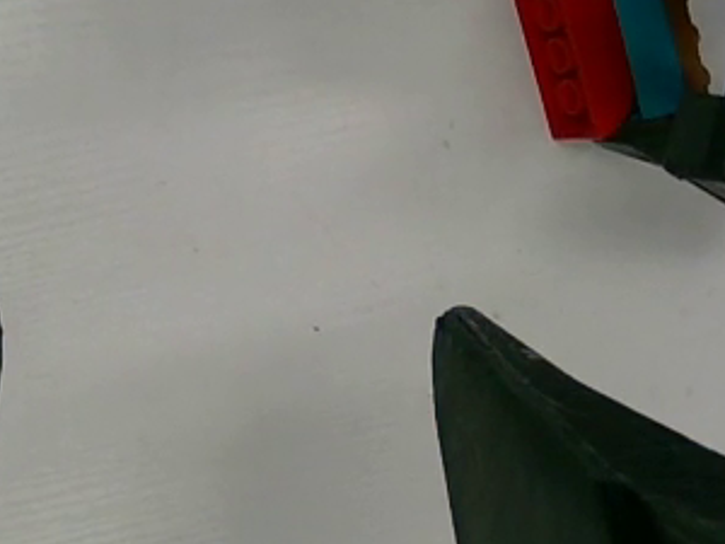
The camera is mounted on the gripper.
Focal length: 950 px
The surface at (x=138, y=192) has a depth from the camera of 32 centimetres.
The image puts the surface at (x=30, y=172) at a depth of 30 centimetres.
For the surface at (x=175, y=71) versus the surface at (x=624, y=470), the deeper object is the surface at (x=175, y=71).
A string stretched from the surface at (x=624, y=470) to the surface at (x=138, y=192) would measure 26 centimetres.
